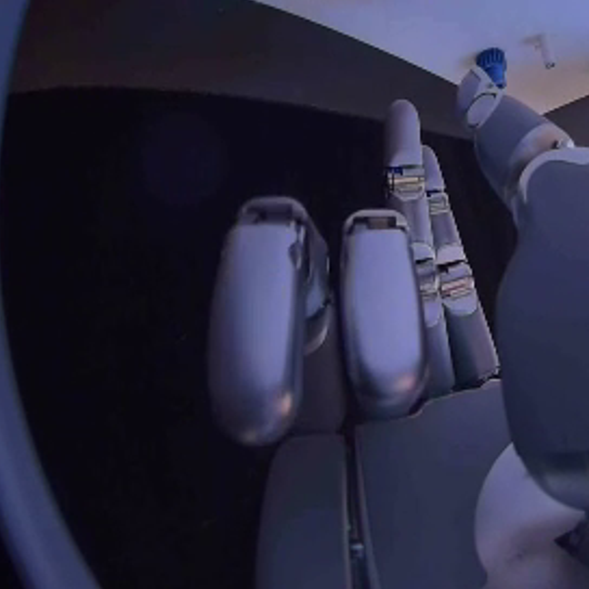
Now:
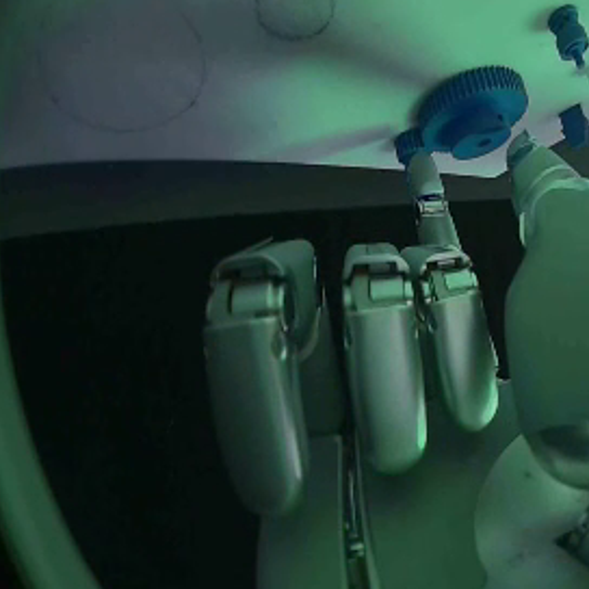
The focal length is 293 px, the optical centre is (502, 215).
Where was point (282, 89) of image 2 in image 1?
out of view
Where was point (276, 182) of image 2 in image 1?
[355, 79]
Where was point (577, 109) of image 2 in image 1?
out of view
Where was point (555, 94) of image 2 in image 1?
out of view
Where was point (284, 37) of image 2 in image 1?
out of view
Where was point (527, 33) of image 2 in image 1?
out of view
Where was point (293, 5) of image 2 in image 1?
out of view
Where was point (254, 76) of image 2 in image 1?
out of view
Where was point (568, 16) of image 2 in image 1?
out of view
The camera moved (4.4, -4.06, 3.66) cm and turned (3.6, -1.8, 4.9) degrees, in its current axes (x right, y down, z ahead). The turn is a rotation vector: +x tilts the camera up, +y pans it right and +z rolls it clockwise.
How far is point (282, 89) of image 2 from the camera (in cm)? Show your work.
In image 1: out of view, so can't triangulate
Depth ≈ 8.7 cm
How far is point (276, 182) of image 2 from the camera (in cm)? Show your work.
In image 1: (355, 79)
Lens distortion: too large to triangulate
Depth ≈ 16.0 cm
